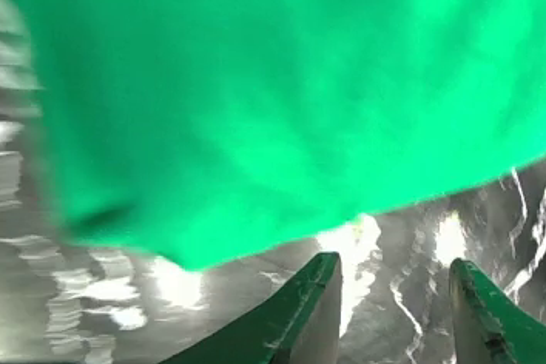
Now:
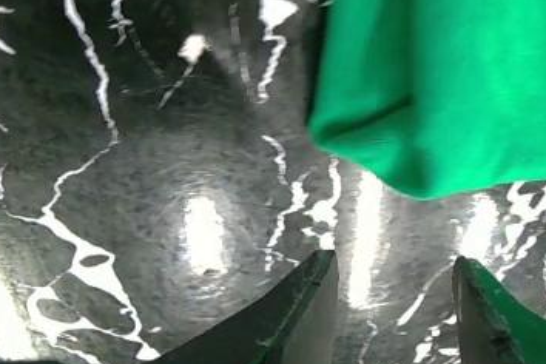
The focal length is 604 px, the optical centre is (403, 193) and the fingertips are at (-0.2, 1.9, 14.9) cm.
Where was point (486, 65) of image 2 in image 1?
[223, 147]
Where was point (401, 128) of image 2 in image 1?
[138, 223]
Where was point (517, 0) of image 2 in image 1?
[234, 89]
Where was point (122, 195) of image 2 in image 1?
out of view
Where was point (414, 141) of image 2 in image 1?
[157, 230]
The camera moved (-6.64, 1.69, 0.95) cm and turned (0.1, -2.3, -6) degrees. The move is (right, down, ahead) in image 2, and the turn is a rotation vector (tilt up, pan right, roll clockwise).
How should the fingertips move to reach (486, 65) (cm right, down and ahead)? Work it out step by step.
In image 1: (223, 147)
Lens distortion: small
Without the rotation = (223, 147) rotated by (-0.1, 2.3, 6) degrees = (255, 131)
Parallax in x = 255 − 486 = -231 px
Pixels from centre = 255 − 403 = -148 px
Depth = (focal length × move right − pixels from centre × move ahead) ÷ parallax = (604 × (-6.64) − (-148) × 0.95) ÷ (-231) = (-4010.56 − (-140.6)) ÷ (-231) = -3869.96 ÷ (-231) = 16.8 cm
Right of the camera = (x − centre x) × depth ÷ focal length = (486 − 403) × 16.8 ÷ 604 = 2.3 cm
Down from the camera = (y − centre y) × depth ÷ focal length = (65 − 193) × 16.8 ÷ 604 = -3.6 cm
From the fingertips = (right, down, depth) − fingertips = (2.3, -3.6, 16.8) − (-0.2, 1.9, 14.9) = (2.5, -5.5, 1.9) cm
Between the fingers? no
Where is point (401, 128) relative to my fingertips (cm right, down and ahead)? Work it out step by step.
In image 1: (138, 223)
Lens distortion: small
Without the rotation = (138, 223) rotated by (-0.1, 2.3, 6) degrees = (165, 197)
Parallax in x = 165 − 401 = -236 px
Pixels from centre = 165 − 403 = -238 px
Depth = (focal length × move right − pixels from centre × move ahead) ÷ parallax = (604 × (-6.64) − (-238) × 0.95) ÷ (-236) = (-4010.56 − (-226.1)) ÷ (-236) = -3784.46 ÷ (-236) = 16.0 cm
Right of the camera = (x − centre x) × depth ÷ focal length = (401 − 403) × 16.0 ÷ 604 = -0.1 cm
Down from the camera = (y − centre y) × depth ÷ focal length = (128 − 193) × 16.0 ÷ 604 = -1.7 cm
From the fingertips = (right, down, depth) − fingertips = (-0.1, -1.7, 16.0) − (-0.2, 1.9, 14.9) = (0.1, -3.6, 1.1) cm
Between the fingers? no
